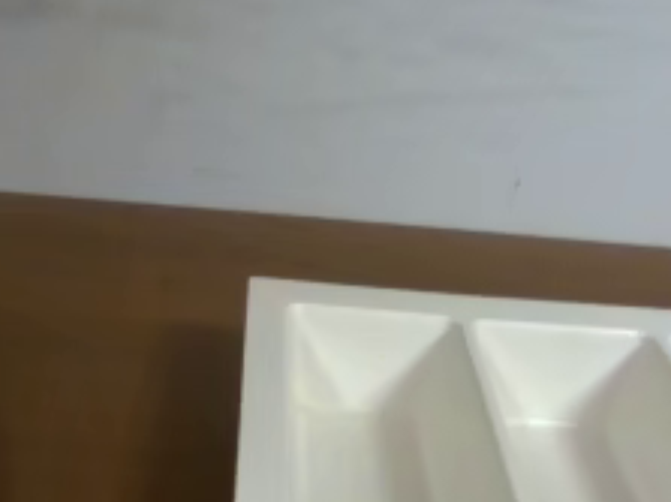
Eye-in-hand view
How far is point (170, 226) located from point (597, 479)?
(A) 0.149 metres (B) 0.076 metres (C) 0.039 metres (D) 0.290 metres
(D) 0.290 metres
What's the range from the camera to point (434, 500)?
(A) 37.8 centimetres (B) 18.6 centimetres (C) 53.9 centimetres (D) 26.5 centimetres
(A) 37.8 centimetres
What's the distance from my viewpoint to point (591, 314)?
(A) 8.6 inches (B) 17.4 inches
(B) 17.4 inches
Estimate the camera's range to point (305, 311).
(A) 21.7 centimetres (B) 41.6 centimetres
(B) 41.6 centimetres
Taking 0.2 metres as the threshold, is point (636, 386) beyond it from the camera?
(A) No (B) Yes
(B) Yes
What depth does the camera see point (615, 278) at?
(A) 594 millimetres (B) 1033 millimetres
(A) 594 millimetres
